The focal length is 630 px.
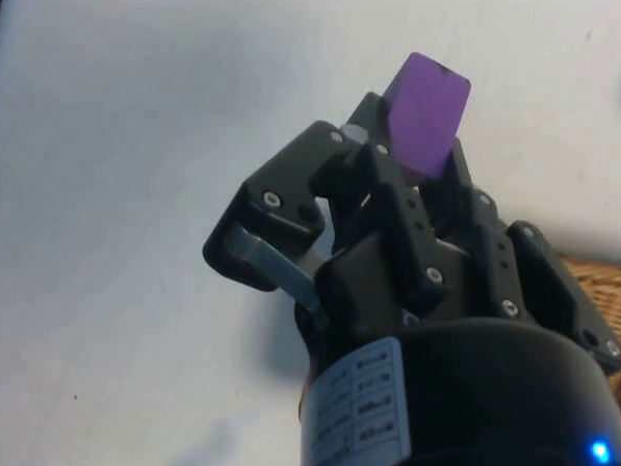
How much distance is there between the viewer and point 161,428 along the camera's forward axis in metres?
0.551

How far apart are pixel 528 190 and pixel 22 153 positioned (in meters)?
0.327

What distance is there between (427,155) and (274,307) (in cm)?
28.1

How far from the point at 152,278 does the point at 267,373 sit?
0.130 meters

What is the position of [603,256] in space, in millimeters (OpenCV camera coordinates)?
(212, 17, 461)

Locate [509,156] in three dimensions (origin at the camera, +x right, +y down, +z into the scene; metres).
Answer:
(0.128, -0.049, 0.410)

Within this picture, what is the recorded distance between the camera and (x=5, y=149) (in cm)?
39.3

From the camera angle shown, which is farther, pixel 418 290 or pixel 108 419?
pixel 108 419

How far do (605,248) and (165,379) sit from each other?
352mm

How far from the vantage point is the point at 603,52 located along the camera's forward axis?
0.372 meters

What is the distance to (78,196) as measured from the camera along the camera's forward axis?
1.360ft

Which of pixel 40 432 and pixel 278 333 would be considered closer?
pixel 278 333

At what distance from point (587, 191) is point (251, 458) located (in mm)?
364

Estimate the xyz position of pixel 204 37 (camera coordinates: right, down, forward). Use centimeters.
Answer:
(-6.0, -11.0, 35.8)

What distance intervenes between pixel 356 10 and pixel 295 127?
78 mm

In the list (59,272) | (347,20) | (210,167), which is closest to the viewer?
(347,20)

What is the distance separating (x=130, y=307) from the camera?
47.2 cm

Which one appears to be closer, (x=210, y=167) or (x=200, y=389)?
(x=210, y=167)

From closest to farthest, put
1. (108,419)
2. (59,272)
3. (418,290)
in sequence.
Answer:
(418,290) < (59,272) < (108,419)

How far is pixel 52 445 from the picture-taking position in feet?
1.831

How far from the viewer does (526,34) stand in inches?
14.33

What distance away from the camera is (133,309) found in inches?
18.63

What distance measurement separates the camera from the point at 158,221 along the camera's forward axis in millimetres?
428
